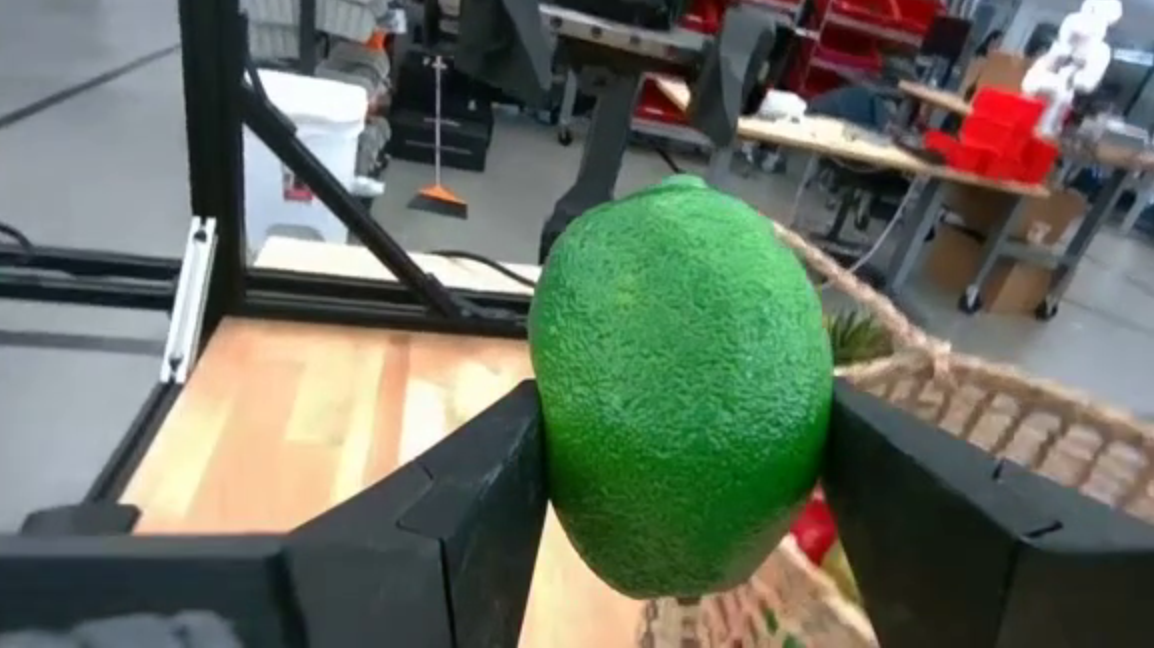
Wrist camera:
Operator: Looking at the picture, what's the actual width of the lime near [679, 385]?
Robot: 1.7 inches or so.
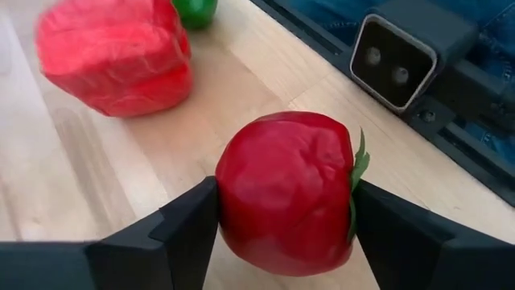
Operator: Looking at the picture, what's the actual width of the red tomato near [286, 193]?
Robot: 2.0 inches or so.
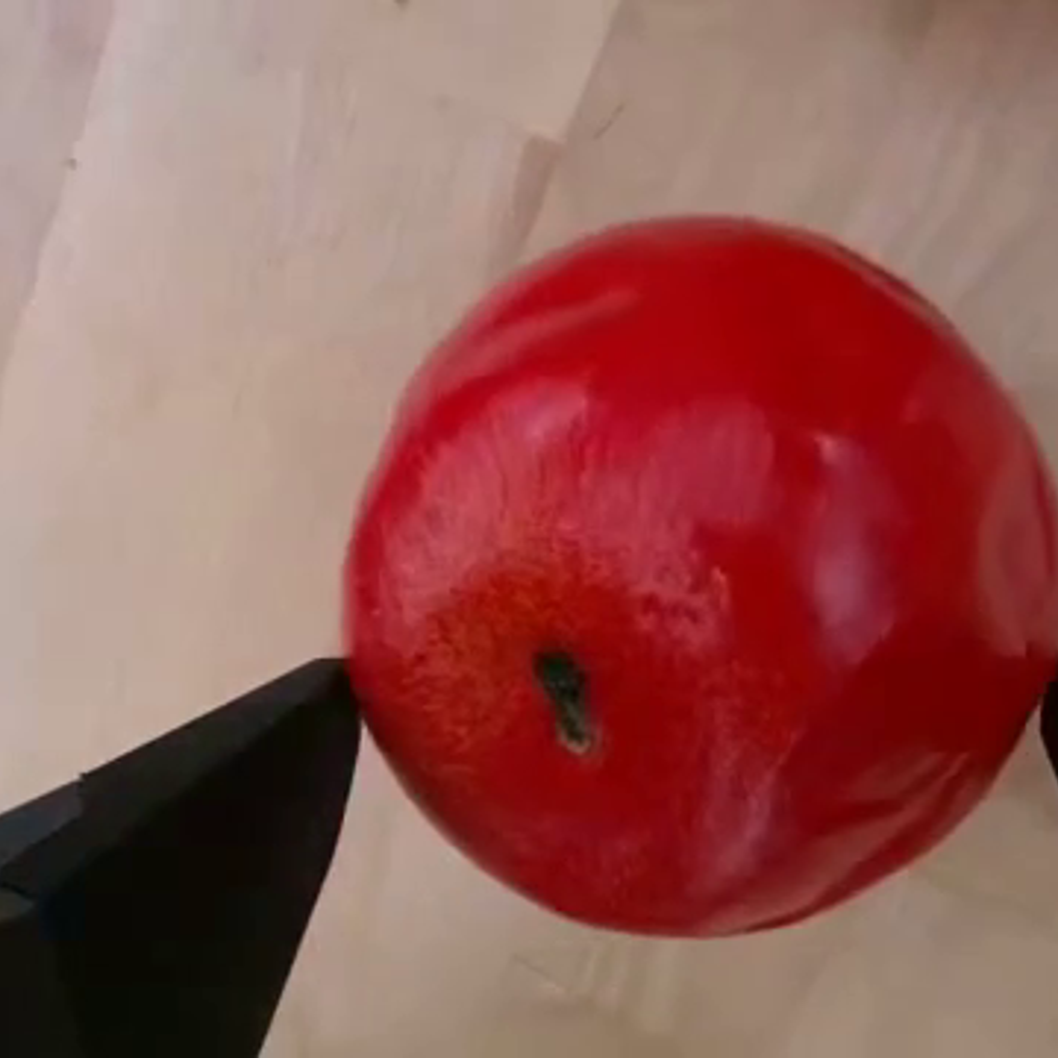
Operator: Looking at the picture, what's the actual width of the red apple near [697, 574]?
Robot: 3.0 inches or so.
